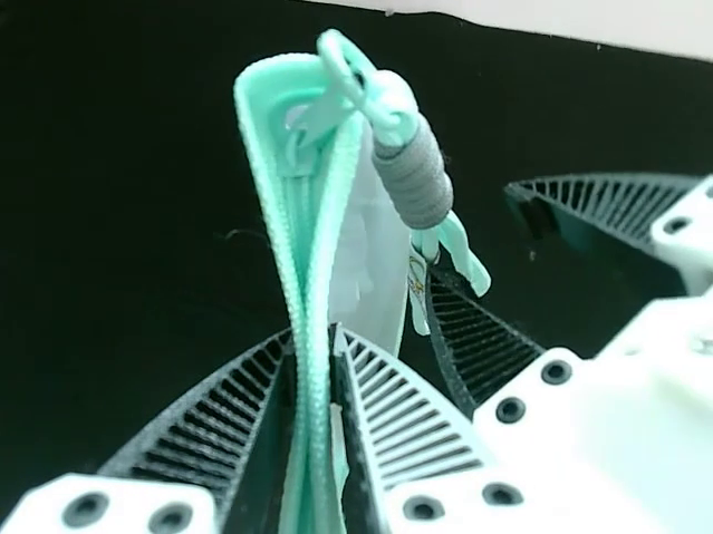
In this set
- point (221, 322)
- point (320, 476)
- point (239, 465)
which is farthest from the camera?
point (221, 322)

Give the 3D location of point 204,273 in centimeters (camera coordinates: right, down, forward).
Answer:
(-9.5, 0.4, 31.5)

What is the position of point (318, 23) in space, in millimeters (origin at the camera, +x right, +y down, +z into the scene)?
(-29, -186, 387)

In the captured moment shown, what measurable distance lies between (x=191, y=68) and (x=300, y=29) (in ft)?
0.29

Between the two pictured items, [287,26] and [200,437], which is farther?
[287,26]

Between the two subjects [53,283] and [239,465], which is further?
[53,283]

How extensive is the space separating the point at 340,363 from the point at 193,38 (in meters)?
0.35

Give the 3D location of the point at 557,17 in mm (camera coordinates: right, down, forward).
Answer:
(154, -192, 392)

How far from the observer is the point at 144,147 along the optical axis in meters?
0.35

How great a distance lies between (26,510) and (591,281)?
31.5 cm

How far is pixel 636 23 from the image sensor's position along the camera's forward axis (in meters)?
0.39

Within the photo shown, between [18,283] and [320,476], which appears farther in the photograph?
[18,283]

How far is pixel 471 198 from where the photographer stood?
337 mm

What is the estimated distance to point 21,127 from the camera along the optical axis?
0.35 metres

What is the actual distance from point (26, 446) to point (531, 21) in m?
0.44

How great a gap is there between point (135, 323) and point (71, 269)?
2.25 inches

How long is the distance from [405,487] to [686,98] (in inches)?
15.81

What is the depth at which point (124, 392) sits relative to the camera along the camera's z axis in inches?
11.39

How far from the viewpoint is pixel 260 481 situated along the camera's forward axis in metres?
0.10

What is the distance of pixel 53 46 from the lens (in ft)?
1.23

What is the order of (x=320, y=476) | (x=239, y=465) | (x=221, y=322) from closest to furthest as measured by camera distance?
(x=239, y=465), (x=320, y=476), (x=221, y=322)

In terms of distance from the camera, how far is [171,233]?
0.32 metres

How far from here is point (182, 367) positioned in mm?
294
